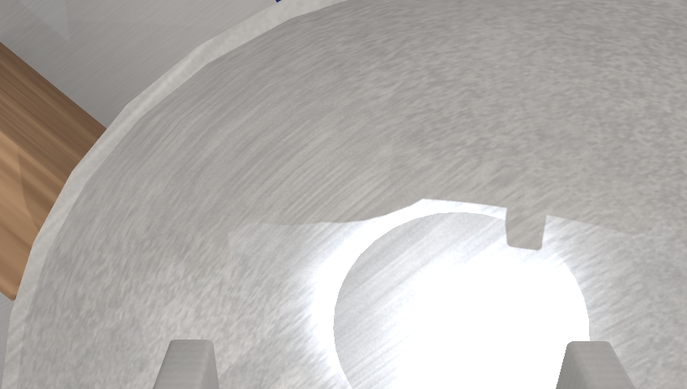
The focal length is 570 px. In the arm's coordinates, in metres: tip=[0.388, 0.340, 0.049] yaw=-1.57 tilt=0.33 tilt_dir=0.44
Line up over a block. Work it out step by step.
Block: at (33, 158)
Where the gripper would land: (399, 291)
Offset right in the picture ≈ -0.083 m
Offset up in the picture ≈ 0.041 m
Picture right, in the arm's axes = (cos(yaw), sin(yaw)) = (cos(-1.57), sin(-1.57)) = (0.001, -1.000)
Picture up, in the arm's axes = (-sin(yaw), cos(yaw)) = (1.000, 0.001)
Move = offset right × picture right + offset up × picture up = -0.083 × (0.001, -1.000) + 0.041 × (1.000, 0.001) = (0.041, 0.083) m
New position = tip + move = (0.388, 0.340) + (0.041, 0.083) = (0.429, 0.423) m
Length of the move = √(0.041² + 0.083²) = 0.093 m
Lined up to begin with (within 0.02 m)? 0.093 ≥ 0.02, so no
